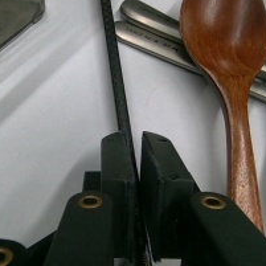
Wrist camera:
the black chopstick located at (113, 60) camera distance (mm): 138
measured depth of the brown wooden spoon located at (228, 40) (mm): 130
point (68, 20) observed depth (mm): 154
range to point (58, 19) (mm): 153
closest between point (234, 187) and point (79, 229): point (79, 229)
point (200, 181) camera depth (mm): 115
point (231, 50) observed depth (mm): 129
